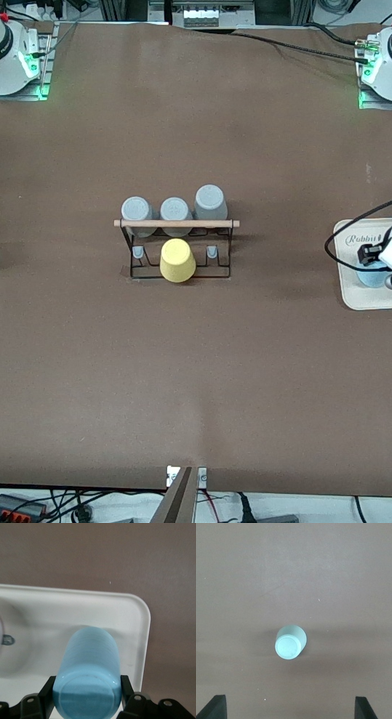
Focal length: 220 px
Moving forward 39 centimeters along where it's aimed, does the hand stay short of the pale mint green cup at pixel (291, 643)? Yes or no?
no

